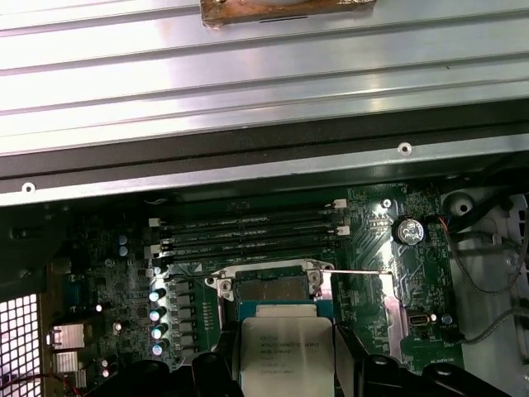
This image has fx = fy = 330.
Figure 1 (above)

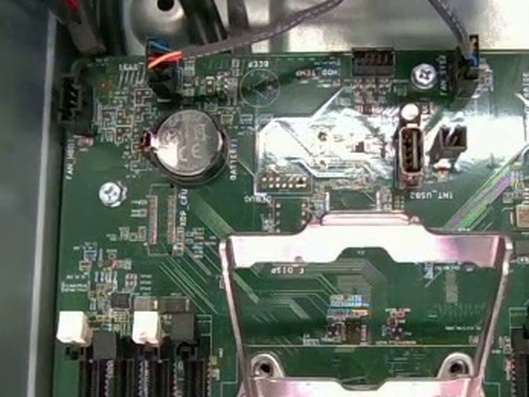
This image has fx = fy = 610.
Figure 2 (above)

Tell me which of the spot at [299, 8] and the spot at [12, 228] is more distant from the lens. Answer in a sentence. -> The spot at [299, 8] lies farther out.
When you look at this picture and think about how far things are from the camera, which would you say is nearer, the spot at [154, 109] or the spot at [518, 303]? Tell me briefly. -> Closer: the spot at [518, 303]
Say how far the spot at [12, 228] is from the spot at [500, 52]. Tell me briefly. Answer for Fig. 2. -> ~5.9 inches
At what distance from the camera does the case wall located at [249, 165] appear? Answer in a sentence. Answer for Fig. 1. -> It's 4.5 inches away.
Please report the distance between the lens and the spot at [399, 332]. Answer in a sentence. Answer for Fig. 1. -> The camera is 8.0 inches from the spot at [399, 332].
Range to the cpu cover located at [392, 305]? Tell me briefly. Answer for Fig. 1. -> Depth: 8.2 inches.
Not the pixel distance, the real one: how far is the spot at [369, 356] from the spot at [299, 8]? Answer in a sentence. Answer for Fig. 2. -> The distance is about 4.6 inches.
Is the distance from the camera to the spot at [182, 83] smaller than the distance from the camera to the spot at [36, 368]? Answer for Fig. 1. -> no
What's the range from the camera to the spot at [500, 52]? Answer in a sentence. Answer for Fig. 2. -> The spot at [500, 52] sits about 7.2 inches away.
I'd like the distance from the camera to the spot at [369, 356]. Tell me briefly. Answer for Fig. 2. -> Estimated at 6.7 inches.
